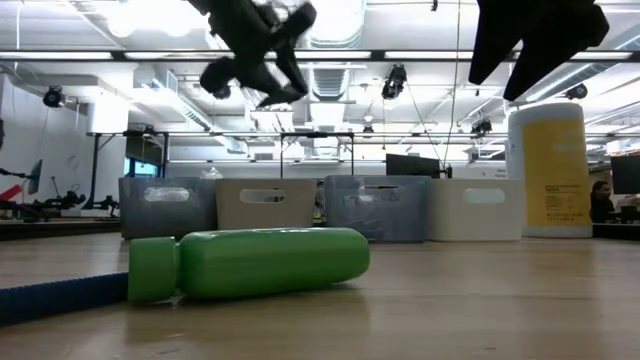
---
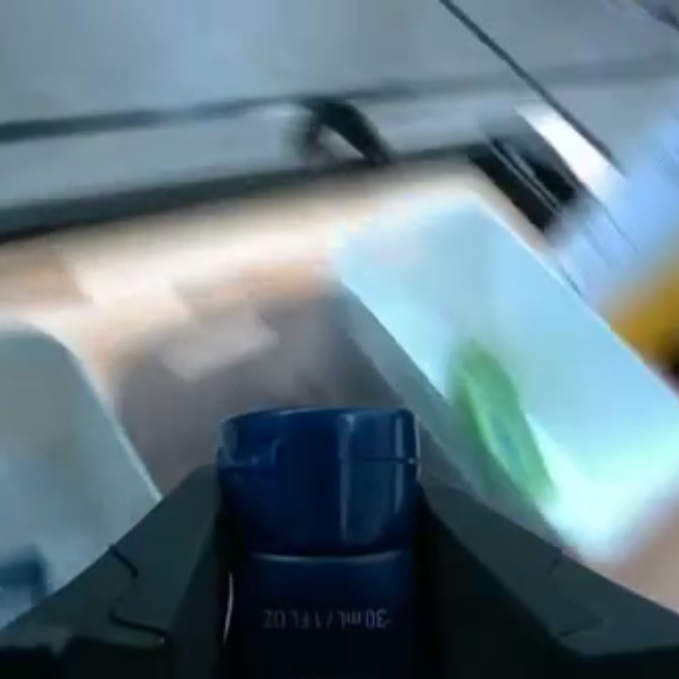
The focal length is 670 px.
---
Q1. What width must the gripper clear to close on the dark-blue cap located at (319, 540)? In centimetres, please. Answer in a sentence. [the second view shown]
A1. I'd put it at 1.8cm.

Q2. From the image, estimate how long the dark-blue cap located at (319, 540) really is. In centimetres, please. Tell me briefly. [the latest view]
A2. Probably 2.5cm.

